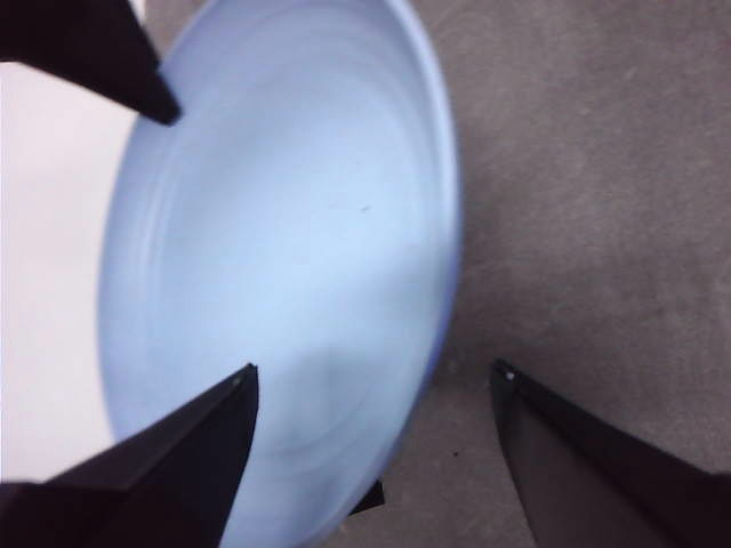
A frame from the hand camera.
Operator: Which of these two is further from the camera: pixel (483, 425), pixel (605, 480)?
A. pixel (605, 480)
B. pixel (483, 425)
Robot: B
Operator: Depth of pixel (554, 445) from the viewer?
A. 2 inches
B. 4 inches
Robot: B
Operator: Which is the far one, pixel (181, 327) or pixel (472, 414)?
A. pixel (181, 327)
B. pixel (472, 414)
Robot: B
